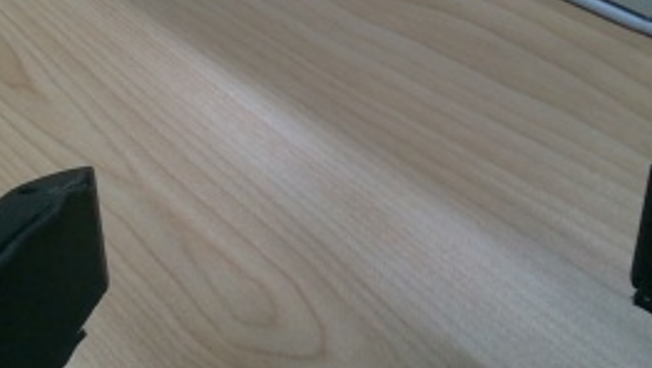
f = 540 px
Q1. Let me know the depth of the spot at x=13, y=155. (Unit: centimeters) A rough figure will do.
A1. about 15cm

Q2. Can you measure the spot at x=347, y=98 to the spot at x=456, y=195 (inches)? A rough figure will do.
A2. about 2in

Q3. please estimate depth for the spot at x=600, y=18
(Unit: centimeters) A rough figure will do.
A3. about 18cm

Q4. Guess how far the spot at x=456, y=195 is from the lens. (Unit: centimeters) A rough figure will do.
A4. about 15cm

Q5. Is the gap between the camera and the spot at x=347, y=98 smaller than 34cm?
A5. yes

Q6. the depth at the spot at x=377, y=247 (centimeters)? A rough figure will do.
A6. about 14cm

